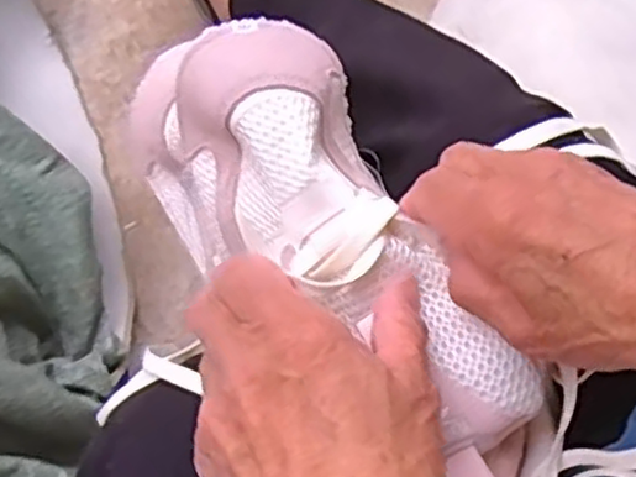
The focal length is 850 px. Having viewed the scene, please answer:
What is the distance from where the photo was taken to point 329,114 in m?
0.354

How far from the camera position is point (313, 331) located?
0.903ft

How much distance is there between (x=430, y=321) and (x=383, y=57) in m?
0.199

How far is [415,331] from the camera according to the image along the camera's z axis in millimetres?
303

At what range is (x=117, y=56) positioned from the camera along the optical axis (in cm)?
78.8

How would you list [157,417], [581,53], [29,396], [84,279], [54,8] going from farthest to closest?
1. [54,8]
2. [581,53]
3. [84,279]
4. [29,396]
5. [157,417]

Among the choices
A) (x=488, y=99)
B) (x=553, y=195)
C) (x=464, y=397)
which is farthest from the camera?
(x=488, y=99)

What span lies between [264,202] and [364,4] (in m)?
0.277

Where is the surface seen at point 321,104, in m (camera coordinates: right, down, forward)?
(0.002, -0.053, 0.335)

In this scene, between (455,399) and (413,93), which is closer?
(455,399)

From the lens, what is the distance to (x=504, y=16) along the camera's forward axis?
0.758m

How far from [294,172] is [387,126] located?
12.7 cm

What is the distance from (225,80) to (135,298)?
424 millimetres

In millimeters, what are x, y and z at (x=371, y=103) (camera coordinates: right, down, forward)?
(29, -73, 457)

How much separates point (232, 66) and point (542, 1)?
516 millimetres

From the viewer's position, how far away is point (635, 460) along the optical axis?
0.321 m

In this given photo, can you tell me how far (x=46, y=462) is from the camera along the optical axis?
508 mm

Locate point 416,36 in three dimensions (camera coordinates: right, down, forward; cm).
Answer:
(5.9, -12.0, 50.4)

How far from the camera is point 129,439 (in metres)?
0.364

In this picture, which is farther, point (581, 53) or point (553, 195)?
point (581, 53)

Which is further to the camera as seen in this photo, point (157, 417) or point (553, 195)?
point (157, 417)

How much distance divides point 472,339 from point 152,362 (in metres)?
0.143

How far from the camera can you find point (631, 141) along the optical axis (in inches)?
27.74
